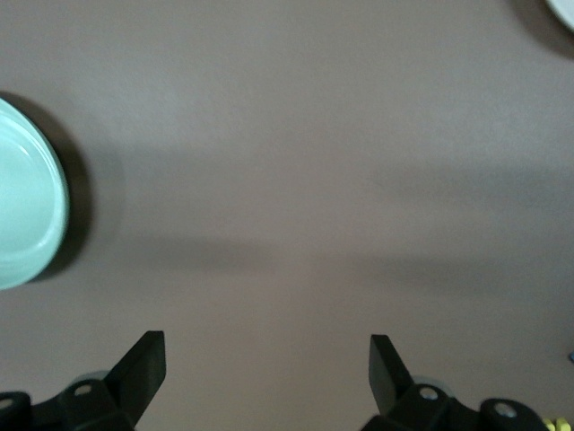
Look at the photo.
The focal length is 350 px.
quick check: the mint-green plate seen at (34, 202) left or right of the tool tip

Left

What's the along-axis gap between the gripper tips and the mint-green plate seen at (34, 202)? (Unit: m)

0.19 metres

